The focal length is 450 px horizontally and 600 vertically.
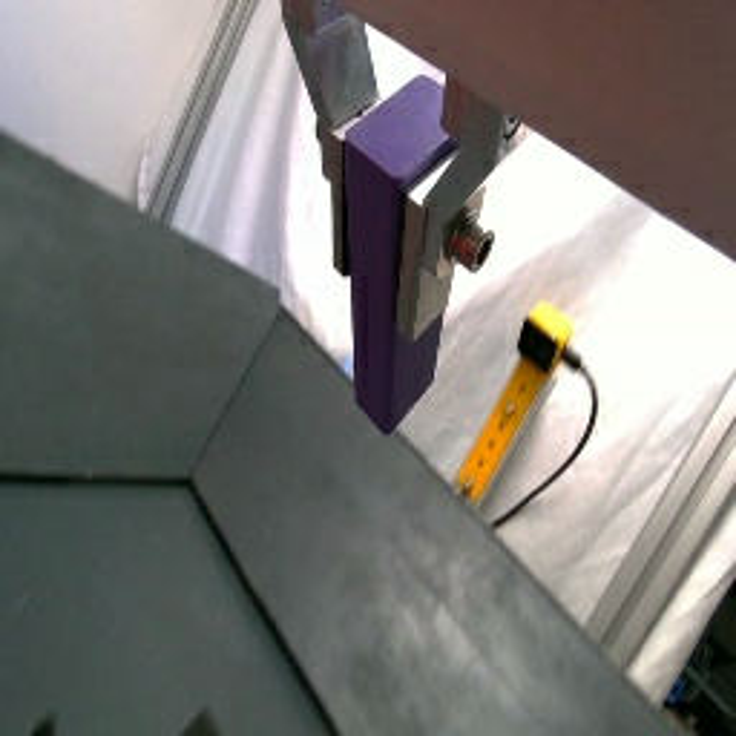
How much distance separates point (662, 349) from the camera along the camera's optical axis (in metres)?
0.477

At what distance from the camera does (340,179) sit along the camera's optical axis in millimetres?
116

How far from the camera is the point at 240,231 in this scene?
32.10 inches

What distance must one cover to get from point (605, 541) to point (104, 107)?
992 mm

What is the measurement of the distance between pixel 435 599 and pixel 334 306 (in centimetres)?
35.8

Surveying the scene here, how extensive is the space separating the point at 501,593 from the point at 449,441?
19.3 cm

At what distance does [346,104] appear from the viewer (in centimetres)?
11.2

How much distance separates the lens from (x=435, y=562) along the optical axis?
0.428 m

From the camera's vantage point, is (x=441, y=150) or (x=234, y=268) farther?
(x=234, y=268)

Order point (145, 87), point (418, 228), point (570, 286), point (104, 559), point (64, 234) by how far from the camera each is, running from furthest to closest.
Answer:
point (145, 87), point (570, 286), point (64, 234), point (104, 559), point (418, 228)

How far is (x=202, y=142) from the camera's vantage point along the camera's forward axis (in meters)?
0.905

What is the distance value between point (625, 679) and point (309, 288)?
525 mm

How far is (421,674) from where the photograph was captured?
1.224ft

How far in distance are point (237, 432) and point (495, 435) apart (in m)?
0.293

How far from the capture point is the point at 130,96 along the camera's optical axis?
0.883 metres

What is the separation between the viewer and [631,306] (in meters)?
0.496

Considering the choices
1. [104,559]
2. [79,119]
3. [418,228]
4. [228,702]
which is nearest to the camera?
[418,228]

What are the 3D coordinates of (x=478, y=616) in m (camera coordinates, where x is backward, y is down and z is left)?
(-0.400, 0.165, -0.107)

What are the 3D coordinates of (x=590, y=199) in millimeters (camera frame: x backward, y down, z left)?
(-529, -152, -274)

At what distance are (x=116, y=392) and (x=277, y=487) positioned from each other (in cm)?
16.8

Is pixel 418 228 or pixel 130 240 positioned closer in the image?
pixel 418 228

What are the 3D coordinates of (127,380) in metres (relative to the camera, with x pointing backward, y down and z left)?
(-0.424, 0.007, 0.219)

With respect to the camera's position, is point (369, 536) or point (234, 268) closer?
point (369, 536)
